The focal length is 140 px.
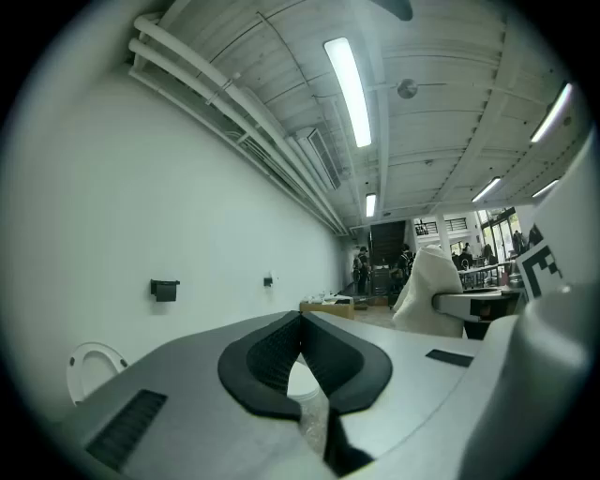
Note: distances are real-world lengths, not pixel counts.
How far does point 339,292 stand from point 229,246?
4.660 m

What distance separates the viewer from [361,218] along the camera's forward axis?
447.2cm

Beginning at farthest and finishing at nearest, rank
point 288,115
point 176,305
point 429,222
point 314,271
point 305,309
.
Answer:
point 429,222 > point 314,271 > point 305,309 > point 288,115 > point 176,305

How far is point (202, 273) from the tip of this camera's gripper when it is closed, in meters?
1.315

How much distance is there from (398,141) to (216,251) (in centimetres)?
291.7

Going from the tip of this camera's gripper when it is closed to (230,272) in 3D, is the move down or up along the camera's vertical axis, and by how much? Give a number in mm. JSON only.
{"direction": "down", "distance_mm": 287}

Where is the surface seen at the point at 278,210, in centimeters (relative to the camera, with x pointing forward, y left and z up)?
(227.4, 35.0, 46.7)

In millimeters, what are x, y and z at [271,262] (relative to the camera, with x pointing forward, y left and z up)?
(1928, 401, -323)

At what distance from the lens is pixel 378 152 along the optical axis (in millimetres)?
1925

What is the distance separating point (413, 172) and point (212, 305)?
390.1cm

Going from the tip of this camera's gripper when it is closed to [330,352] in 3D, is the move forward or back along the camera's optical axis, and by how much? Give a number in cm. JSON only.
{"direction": "back", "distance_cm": 4.0}

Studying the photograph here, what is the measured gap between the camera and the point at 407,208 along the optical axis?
3.742 metres

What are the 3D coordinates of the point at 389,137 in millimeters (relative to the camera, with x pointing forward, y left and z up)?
(1669, -1361, 1553)

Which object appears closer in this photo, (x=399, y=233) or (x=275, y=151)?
(x=275, y=151)

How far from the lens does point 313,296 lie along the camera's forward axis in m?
2.705

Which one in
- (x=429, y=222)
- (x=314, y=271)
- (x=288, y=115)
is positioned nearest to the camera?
(x=288, y=115)

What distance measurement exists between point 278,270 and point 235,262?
75.8cm

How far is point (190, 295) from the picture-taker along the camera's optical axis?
0.938 m

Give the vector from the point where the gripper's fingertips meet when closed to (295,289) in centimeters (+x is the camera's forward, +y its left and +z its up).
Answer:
(225.8, 8.6, -82.1)

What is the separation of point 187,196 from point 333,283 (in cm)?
437.3

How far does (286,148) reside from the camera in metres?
1.565

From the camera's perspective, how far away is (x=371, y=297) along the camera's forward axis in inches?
159.64

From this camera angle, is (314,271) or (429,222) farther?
(429,222)

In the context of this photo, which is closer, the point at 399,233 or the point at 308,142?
the point at 308,142

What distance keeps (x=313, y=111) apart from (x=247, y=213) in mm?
1523

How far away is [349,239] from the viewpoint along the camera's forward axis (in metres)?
5.795

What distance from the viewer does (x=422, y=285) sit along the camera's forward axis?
0.163 m
